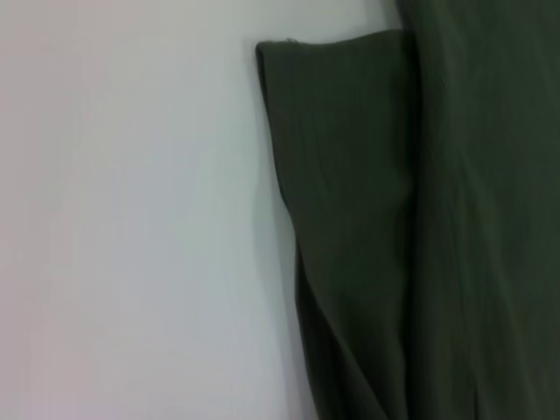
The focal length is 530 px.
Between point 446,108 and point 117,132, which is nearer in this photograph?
point 117,132

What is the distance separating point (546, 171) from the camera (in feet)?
0.92

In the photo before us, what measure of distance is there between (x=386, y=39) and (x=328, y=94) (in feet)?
0.15

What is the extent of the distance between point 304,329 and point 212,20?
123 mm

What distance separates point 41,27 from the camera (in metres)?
0.18

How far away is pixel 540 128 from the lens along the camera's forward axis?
284mm

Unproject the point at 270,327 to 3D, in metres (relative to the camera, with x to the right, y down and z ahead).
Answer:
(-0.001, 0.041, 0.192)

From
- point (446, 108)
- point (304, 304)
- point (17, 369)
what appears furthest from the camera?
point (446, 108)

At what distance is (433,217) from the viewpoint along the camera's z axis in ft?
0.76

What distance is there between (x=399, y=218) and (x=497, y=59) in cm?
11.4

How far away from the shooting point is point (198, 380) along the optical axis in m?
0.18

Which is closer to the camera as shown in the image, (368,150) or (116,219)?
(116,219)

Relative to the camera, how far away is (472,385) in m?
0.23

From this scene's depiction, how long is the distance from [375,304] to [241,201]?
0.07 metres

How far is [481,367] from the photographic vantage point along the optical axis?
23.0cm

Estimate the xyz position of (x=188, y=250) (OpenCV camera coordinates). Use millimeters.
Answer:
(-29, 13, 184)

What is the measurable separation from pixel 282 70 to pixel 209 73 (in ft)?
0.10

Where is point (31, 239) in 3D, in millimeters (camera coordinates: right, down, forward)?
(-73, 8, 162)

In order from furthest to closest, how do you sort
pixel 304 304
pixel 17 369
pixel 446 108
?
pixel 446 108
pixel 304 304
pixel 17 369

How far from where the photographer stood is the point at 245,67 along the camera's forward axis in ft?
0.69

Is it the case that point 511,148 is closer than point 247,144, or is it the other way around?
point 247,144

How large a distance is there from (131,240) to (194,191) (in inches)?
1.12

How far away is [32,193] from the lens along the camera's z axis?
0.541 feet
